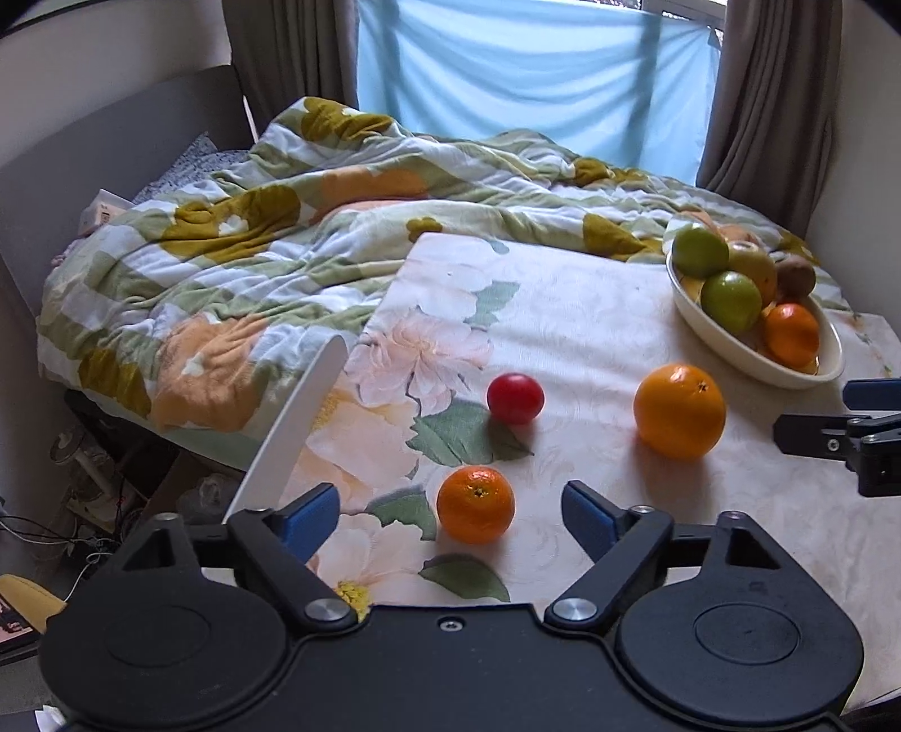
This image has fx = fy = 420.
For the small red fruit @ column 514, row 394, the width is 3.2 cm.
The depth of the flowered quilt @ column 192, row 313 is 59.6 cm.
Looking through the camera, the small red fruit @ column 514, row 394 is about 22.4 cm away.
